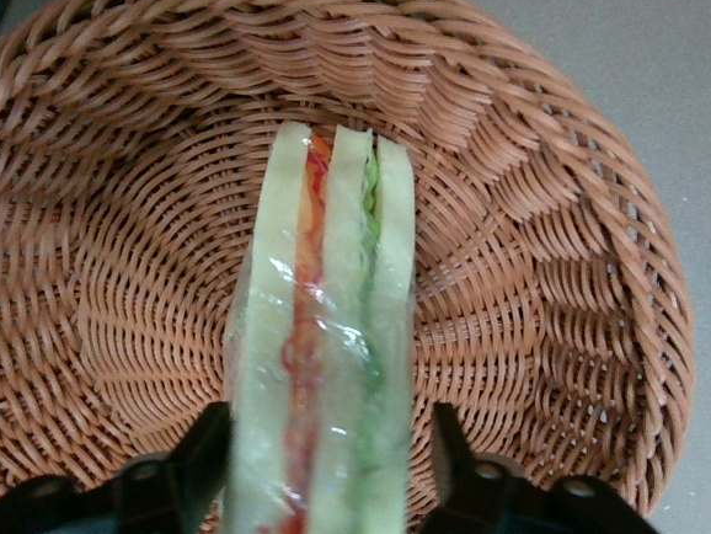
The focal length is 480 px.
(1) Need to know the nearer one: the surface at (96, 9) or the surface at (639, 87).
Solution: The surface at (96, 9).
(2) What is the depth value of the surface at (539, 335)? I need it in mm.
Solution: 201 mm.
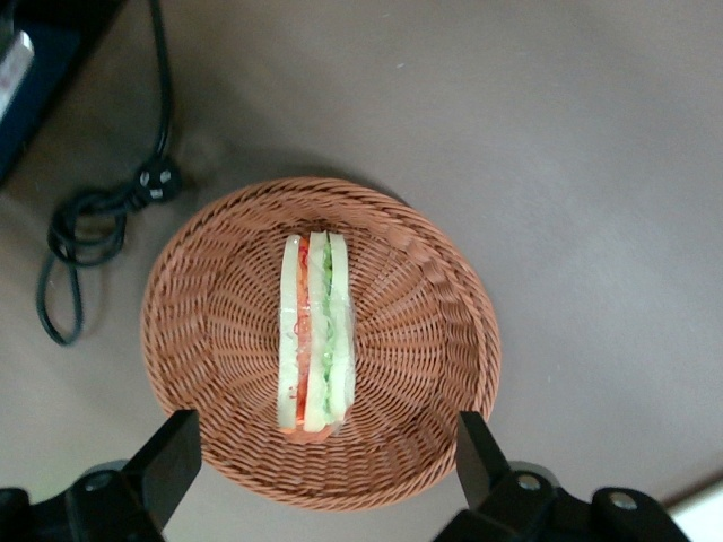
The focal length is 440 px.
(3) Need to know the nearer one: the surface at (353, 112) or the surface at (102, 497).
Solution: The surface at (102, 497).
(4) What is the depth value of the surface at (424, 323)? I need it in mm.
Solution: 374 mm.
